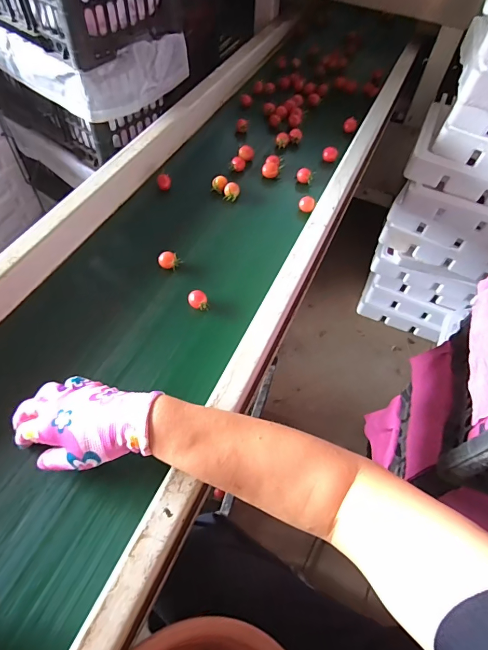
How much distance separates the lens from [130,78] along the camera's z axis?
2.468 ft

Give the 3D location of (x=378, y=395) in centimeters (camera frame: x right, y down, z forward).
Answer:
(37.9, 19.9, 108.8)

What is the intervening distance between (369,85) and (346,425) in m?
0.847

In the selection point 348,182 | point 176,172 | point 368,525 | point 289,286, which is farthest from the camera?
point 176,172

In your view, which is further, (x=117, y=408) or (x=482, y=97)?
(x=482, y=97)

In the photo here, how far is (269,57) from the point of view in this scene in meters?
0.966

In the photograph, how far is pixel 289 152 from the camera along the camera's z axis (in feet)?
2.566

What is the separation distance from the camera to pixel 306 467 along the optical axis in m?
0.336

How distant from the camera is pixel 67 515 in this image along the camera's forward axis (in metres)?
0.397

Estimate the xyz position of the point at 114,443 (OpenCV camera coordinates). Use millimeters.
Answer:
(-119, 109, 353)

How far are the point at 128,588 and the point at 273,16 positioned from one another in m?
1.258

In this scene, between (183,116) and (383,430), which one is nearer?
(183,116)

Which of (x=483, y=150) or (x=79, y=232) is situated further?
(x=483, y=150)

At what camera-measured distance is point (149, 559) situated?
0.331 m

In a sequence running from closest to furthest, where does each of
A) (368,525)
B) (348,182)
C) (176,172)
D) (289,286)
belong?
1. (368,525)
2. (289,286)
3. (348,182)
4. (176,172)

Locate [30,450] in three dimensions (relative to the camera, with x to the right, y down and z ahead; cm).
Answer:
(-23.5, 13.8, 42.4)

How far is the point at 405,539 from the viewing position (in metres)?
0.287

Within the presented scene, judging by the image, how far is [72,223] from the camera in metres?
0.559

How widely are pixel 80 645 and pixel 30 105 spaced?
100.3 cm

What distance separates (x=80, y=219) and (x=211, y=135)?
369 mm

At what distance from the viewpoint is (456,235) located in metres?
0.902

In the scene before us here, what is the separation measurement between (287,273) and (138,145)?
0.362 metres

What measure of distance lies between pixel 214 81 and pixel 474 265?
723 mm
